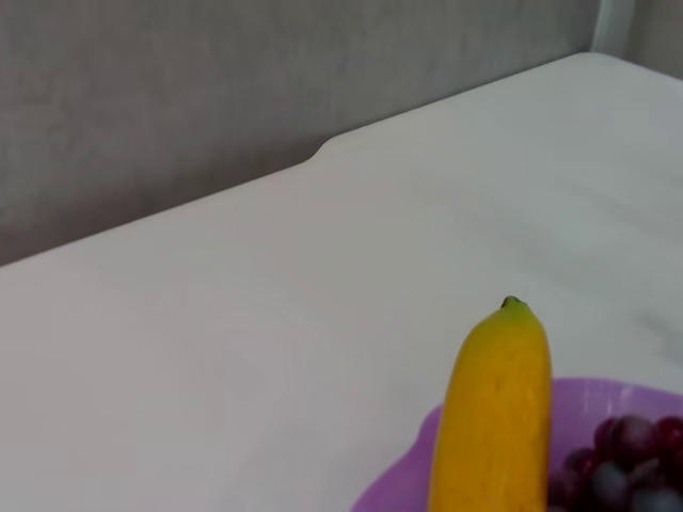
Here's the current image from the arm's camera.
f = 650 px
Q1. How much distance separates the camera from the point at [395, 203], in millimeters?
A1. 512 mm

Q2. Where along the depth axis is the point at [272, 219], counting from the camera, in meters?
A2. 0.497 m

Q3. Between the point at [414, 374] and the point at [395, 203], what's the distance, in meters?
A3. 0.182 m

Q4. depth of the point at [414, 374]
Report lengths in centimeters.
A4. 36.7 cm

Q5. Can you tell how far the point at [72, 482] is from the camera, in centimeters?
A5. 31.5 cm

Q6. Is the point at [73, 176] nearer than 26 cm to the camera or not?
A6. No

